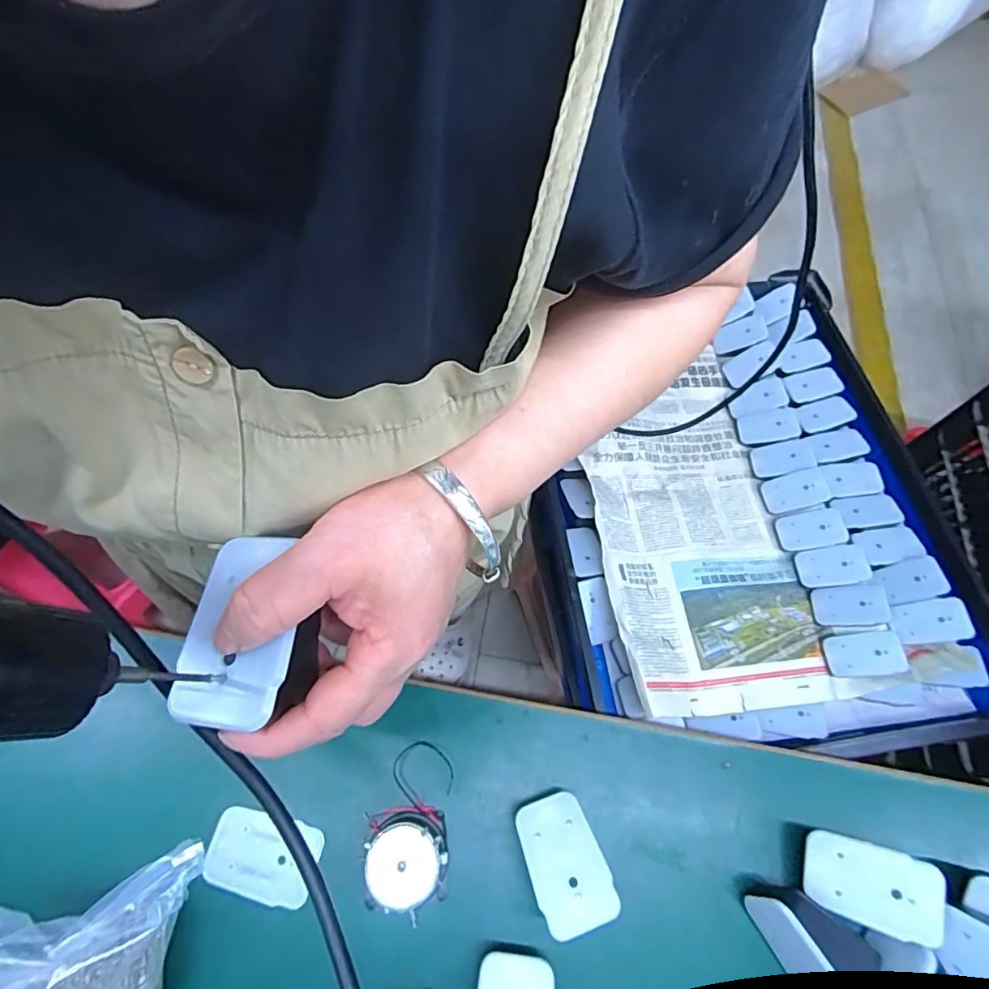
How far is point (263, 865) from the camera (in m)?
0.34
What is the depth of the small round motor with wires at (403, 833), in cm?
34.7
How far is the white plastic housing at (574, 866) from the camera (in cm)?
34.0
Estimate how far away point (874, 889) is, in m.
0.33
